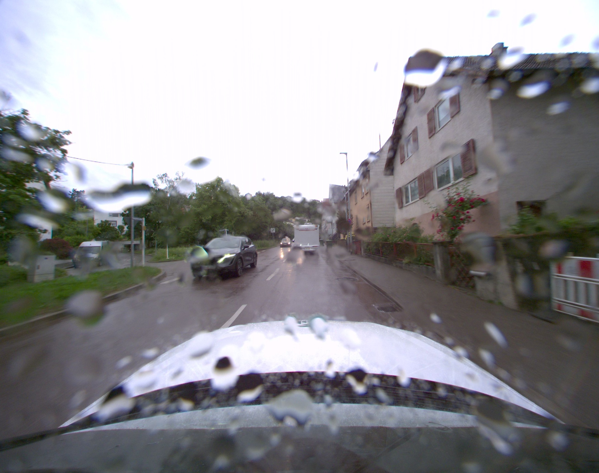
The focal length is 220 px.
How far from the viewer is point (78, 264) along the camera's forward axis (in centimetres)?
2185

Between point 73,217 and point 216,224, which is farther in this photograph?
point 216,224

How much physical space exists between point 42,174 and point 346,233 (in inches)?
918

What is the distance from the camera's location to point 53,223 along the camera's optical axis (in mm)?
10748

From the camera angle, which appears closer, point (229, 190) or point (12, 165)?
point (12, 165)

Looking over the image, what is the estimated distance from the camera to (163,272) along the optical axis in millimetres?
9636

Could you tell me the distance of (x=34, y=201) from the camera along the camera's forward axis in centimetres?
975

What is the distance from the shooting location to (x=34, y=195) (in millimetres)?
10698

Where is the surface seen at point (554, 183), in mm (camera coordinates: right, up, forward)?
(8129, 1641, 7254)

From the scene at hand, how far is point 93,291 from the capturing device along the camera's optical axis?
590 centimetres

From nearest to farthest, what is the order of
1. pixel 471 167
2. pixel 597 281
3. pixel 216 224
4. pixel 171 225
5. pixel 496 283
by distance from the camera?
1. pixel 597 281
2. pixel 496 283
3. pixel 471 167
4. pixel 216 224
5. pixel 171 225

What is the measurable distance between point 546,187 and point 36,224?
21.6 metres

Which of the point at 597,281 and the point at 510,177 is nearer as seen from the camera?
the point at 597,281

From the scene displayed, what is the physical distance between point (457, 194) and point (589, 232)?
354 centimetres

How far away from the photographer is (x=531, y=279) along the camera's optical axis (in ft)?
13.8

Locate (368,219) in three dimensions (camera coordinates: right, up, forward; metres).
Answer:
(6.29, 1.45, 21.75)

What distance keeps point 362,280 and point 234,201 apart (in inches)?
1500

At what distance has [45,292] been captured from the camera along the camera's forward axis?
5.56 m

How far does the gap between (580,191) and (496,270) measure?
6039mm

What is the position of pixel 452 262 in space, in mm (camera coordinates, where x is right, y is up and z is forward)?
(4077, -733, 6138)

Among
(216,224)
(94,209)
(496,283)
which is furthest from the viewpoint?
(94,209)

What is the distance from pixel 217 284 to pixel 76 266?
23588mm

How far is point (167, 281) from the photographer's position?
27.2 ft
